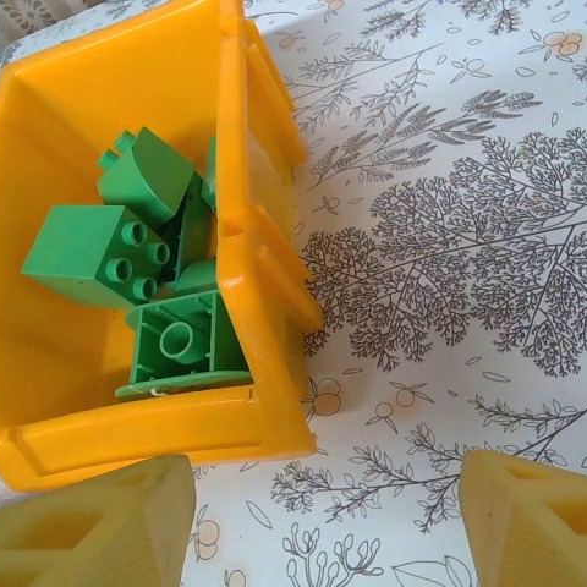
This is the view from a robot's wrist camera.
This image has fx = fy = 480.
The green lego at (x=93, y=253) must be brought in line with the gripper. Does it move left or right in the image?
right
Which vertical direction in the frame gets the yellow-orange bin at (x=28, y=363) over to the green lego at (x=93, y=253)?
up
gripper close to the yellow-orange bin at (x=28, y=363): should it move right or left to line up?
left
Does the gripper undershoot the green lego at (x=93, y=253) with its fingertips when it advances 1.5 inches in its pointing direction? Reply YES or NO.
YES
